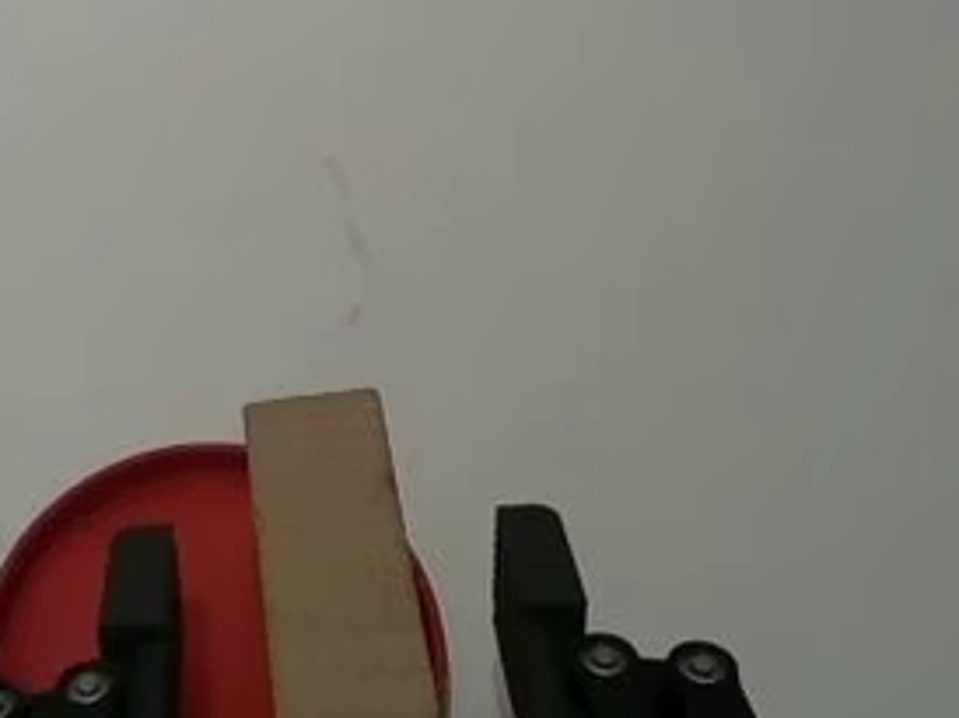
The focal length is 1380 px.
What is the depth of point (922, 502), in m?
0.21
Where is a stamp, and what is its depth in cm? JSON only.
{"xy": [341, 579], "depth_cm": 16.1}
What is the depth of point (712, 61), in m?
0.27
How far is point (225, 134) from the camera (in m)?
0.26
